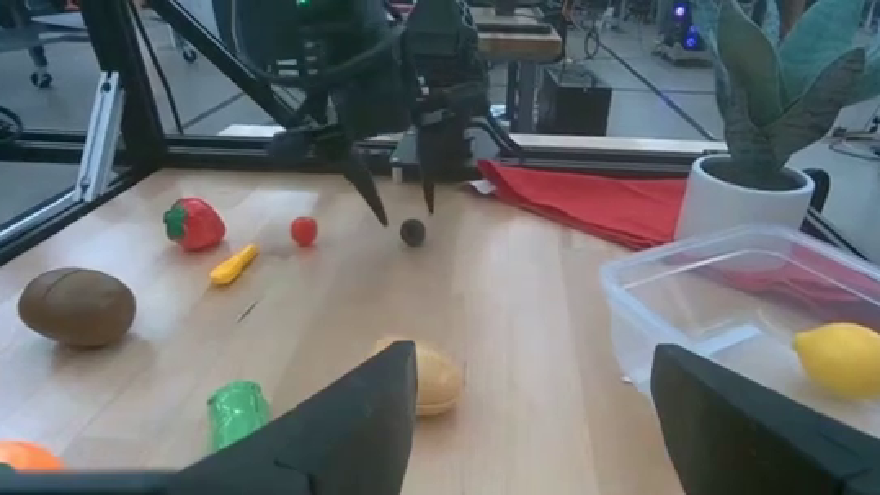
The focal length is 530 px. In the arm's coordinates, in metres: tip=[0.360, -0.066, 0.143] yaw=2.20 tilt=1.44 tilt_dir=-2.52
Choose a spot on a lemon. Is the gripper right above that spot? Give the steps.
Lemon: pixel (856, 360)
Spot straight below the gripper: below the picture
Error right in the picture ~ 0.213 m
Error up in the picture ~ 0.162 m
Picture right, in the arm's axes = (cos(yaw), sin(yaw)) = (cos(2.20), sin(2.20)) = (-0.589, 0.808)
Picture up, in the arm's axes = (-sin(yaw), cos(yaw)) = (-0.808, -0.589)
Move = error right * picture right + error up * picture up = 0.213 * (-0.589, 0.808) + 0.162 * (-0.808, -0.589) = (-0.256, 0.077) m
Target = tip + move = (0.360, -0.066) + (-0.256, 0.077) = (0.104, 0.011) m
Distance to move = sqrt((-0.256)**2 + 0.077**2) = 0.267 m
Lined up (within 0.02 m)? 0.267 >= 0.02, so no
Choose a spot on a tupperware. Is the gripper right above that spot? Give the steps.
Tupperware: pixel (724, 338)
Spot straight below the gripper: below the picture
Error right in the picture ~ 0.168 m
Error up in the picture ~ 0.226 m
Picture right, in the arm's axes = (cos(yaw), sin(yaw)) = (cos(2.20), sin(2.20)) = (-0.589, 0.808)
Picture up, in the arm's axes = (-sin(yaw), cos(yaw)) = (-0.808, -0.589)
Move = error right * picture right + error up * picture up = 0.168 * (-0.589, 0.808) + 0.226 * (-0.808, -0.589) = (-0.282, 0.003) m
Target = tip + move = (0.360, -0.066) + (-0.282, 0.003) = (0.078, -0.063) m
Distance to move = sqrt((-0.282)**2 + 0.003**2) = 0.282 m
Lined up (within 0.02 m)? 0.282 >= 0.02, so no
